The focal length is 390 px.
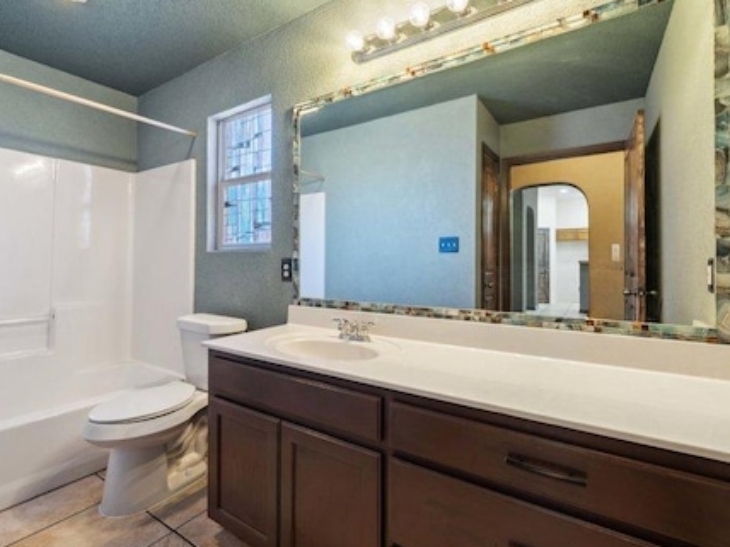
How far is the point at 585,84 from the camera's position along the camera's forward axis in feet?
4.26

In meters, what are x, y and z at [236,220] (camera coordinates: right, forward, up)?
(-0.83, 2.37, 0.34)

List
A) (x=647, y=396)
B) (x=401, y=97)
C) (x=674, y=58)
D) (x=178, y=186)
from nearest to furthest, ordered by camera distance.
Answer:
(x=647, y=396), (x=674, y=58), (x=401, y=97), (x=178, y=186)

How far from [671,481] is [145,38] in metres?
2.73

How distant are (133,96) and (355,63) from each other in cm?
199

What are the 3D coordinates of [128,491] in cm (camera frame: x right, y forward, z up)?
(-107, 169, -97)

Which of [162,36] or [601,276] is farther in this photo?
[162,36]

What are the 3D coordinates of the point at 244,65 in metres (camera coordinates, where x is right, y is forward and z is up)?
(-0.70, 2.12, 1.18)

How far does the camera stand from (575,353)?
1284mm

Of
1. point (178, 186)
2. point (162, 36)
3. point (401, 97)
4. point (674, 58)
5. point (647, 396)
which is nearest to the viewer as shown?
point (647, 396)

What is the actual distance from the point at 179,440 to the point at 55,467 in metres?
0.60

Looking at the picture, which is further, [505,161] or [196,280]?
[196,280]

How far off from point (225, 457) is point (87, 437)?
2.12 feet

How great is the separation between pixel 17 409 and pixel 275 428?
1.97 m

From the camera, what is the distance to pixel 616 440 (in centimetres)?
82

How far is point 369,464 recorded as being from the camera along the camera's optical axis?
112cm

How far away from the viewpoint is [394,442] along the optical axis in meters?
1.08

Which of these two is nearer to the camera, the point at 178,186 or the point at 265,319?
the point at 265,319

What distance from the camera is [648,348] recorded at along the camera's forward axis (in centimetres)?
119

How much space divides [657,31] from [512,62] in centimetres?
40

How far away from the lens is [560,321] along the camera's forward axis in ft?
4.36

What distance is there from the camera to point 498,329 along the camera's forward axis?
1411 mm

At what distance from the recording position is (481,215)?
1.46 m
